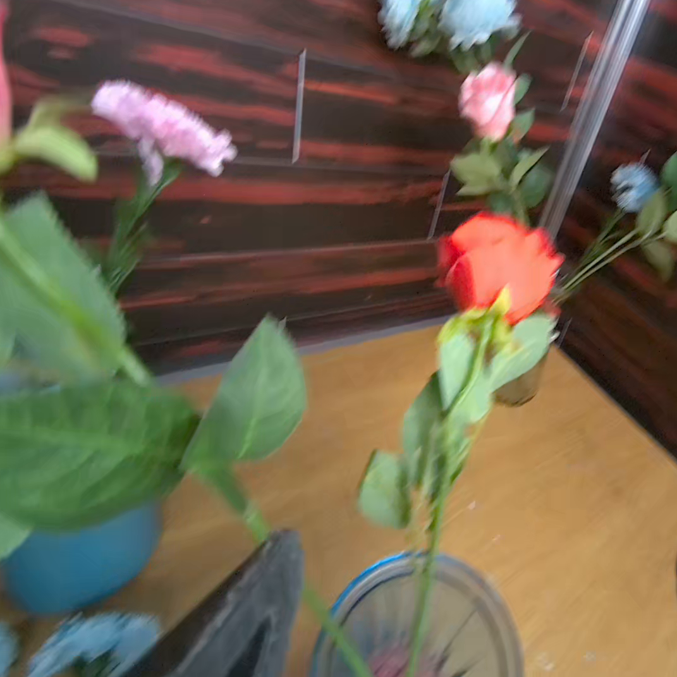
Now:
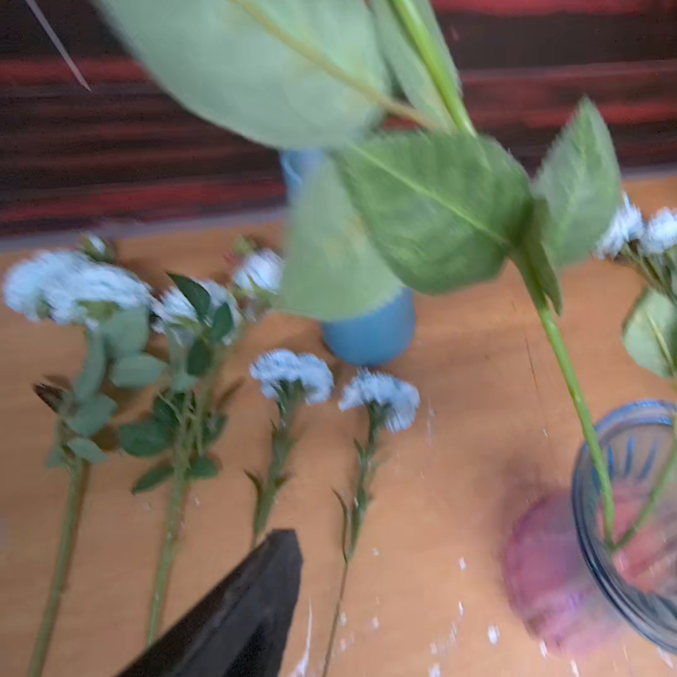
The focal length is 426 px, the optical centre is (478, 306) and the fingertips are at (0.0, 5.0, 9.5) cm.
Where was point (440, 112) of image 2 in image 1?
[81, 355]
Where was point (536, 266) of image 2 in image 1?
[216, 470]
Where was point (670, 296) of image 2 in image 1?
[397, 452]
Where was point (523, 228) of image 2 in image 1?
[188, 442]
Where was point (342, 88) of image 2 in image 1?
out of view
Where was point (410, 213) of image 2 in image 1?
[36, 461]
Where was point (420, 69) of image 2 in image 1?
[57, 322]
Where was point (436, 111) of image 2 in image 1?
[74, 356]
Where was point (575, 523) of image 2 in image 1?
out of view
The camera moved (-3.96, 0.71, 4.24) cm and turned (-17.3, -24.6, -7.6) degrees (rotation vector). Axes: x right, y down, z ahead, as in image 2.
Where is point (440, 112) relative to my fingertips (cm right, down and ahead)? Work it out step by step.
Same point in image 1: (81, 355)
Lens distortion: small
Without the rotation = (81, 355) rotated by (17.3, 24.6, 7.6) degrees = (337, 196)
Shift in x = 337 - 440 = -103 px
Pixels from centre = 337 - 478 = -141 px
Depth = (focal length * move right - pixels from centre * move ahead) / shift = (426 * (-3.96) - (-141) * 4.24) / (-103) = (-1686.96 - (-597.84)) / (-103) = -1089.12 / (-103) = 10.6 cm
Right of the camera ~ -1.0 cm
Down from the camera ~ -4.6 cm
From the fingertips = (right, down, depth) - fingertips = (-1.0, -4.6, 10.6) - (0.0, 5.0, 9.5) = (-1.0, -9.6, 1.1) cm
Is that point where the fingertips would close? no
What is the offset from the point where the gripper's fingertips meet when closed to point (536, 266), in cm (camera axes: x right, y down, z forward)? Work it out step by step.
Same point in image 1: (216, 470)
Lens distortion: small
Without the rotation = (216, 470) rotated by (17.3, 24.6, 7.6) degrees = (426, 302)
Shift in x = 426 - 536 = -110 px
Pixels from centre = 426 - 478 = -52 px
Depth = (focal length * move right - pixels from centre * move ahead) / shift = (426 * (-3.96) - (-52) * 4.24) / (-110) = (-1686.96 - (-220.48)) / (-110) = -1466.48 / (-110) = 13.3 cm
Right of the camera = (x - centre x) * depth / focal length = (536 - 478) * 13.3 / 426 = 1.8 cm
Down from the camera = (y - centre y) * depth / focal length = (266 - 306) * 13.3 / 426 = -1.2 cm
From the fingertips = (right, down, depth) - fingertips = (1.8, -1.2, 13.3) - (0.0, 5.0, 9.5) = (1.8, -6.2, 3.8) cm
Is that point where the fingertips would close? no
